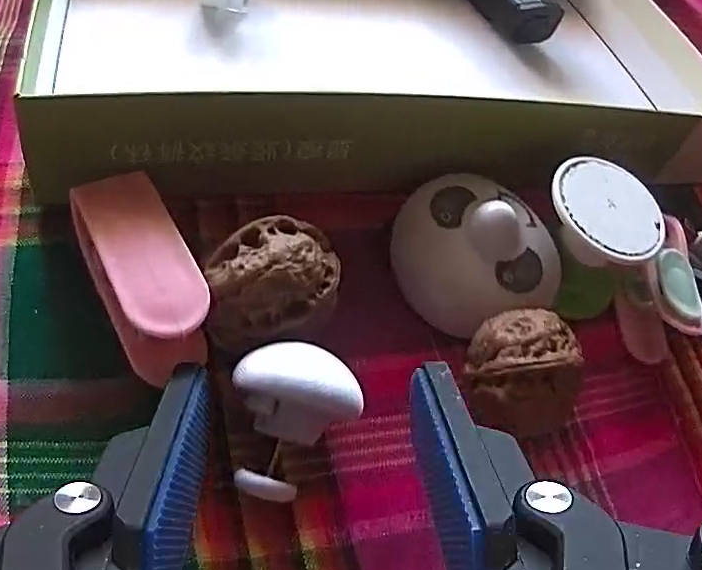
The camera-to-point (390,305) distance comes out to 15.3 centimeters.
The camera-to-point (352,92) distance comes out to 13.5 centimeters.
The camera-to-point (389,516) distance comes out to 12.4 centimeters.
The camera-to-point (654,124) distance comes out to 17.1 centimeters.
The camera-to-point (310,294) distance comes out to 12.4 centimeters.
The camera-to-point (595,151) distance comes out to 17.5 centimeters.
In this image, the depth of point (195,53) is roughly 18.8 centimeters.
